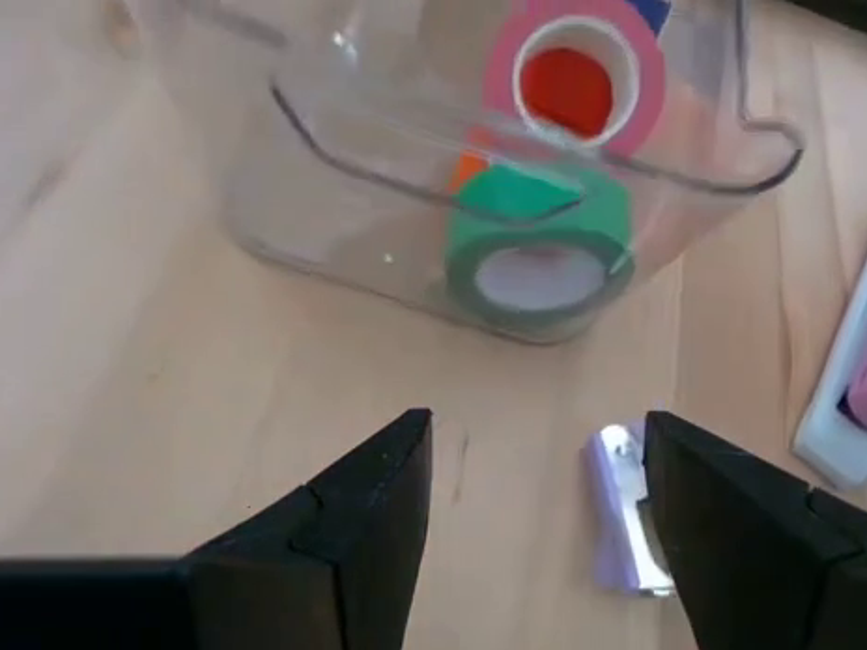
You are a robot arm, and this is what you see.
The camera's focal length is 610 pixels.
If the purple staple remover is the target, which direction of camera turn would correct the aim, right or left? right
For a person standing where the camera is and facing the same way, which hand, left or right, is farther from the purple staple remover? left
